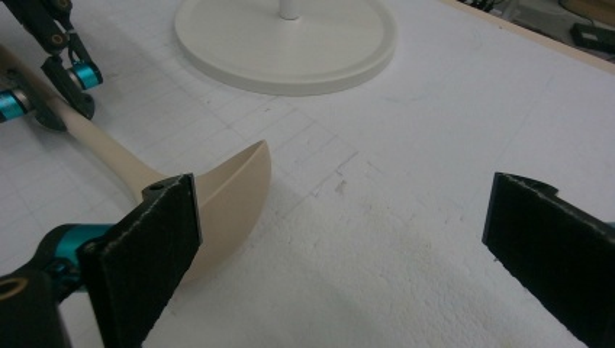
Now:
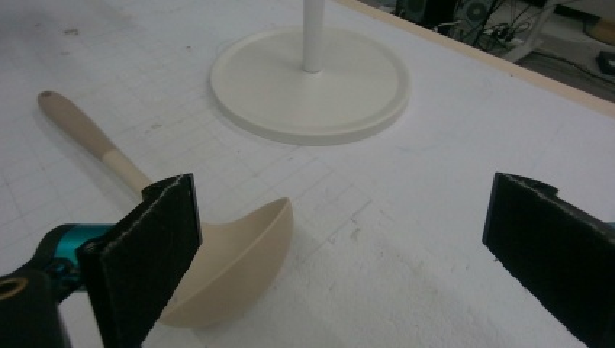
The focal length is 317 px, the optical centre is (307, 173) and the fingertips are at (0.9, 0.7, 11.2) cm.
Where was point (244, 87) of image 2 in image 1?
[213, 34]
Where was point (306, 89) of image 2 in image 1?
[284, 36]
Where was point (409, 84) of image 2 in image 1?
[396, 33]
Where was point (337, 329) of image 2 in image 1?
[323, 288]
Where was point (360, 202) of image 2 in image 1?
[345, 154]
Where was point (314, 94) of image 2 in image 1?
[292, 42]
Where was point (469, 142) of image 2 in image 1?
[459, 94]
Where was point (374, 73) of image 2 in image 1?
[358, 21]
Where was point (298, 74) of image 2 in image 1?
[274, 21]
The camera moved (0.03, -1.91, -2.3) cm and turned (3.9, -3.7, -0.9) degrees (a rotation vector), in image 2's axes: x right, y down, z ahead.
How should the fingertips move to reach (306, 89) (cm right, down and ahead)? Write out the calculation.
Same point in image 1: (284, 36)
Lens distortion: small
With the camera's turn undone = (284, 36) rotated by (-3.9, 3.7, 0.9) degrees = (307, 61)
Disparity in y = 61 − 89 = -28 px
Pixels from centre = 61 − 173 = -112 px
Depth = (focal length × move down − pixels from centre × move ahead) ÷ disparity = (317 × (-1.91) − (-112) × (-2.3)) ÷ (-28) = (-605.47 − 257.6) ÷ (-28) = -863.07 ÷ (-28) = 30.8 cm
Right of the camera ≈ 0.0 cm
Down from the camera ≈ -8.3 cm
From the fingertips = (right, down, depth) − fingertips = (0.0, -8.3, 30.8) − (0.9, 0.7, 11.2) = (-0.9, -9.0, 19.6) cm
If I closed now, would that point be between the fingertips? no
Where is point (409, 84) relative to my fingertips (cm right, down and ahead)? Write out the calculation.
Same point in image 1: (396, 33)
Lens distortion: small
With the camera's turn undone = (396, 33) rotated by (-3.9, 3.7, 0.9) degrees = (418, 57)
Disparity in y = 57 − 84 = -27 px
Pixels from centre = 57 − 173 = -116 px
Depth = (focal length × move down − pixels from centre × move ahead) ÷ disparity = (317 × (-1.91) − (-116) × (-2.3)) ÷ (-27) = (-605.47 − 266.8) ÷ (-27) = -872.27 ÷ (-27) = 32.3 cm
Right of the camera = (x − centre x) × depth ÷ focal length = (409 − 307) × 32.3 ÷ 317 = 10.4 cm
Down from the camera = (y − centre y) × depth ÷ focal length = (84 − 173) × 32.3 ÷ 317 = -9.1 cm
From the fingertips = (right, down, depth) − fingertips = (10.4, -9.1, 32.3) − (0.9, 0.7, 11.2) = (9.5, -9.8, 21.1) cm
If I closed now, would that point be between the fingertips? no
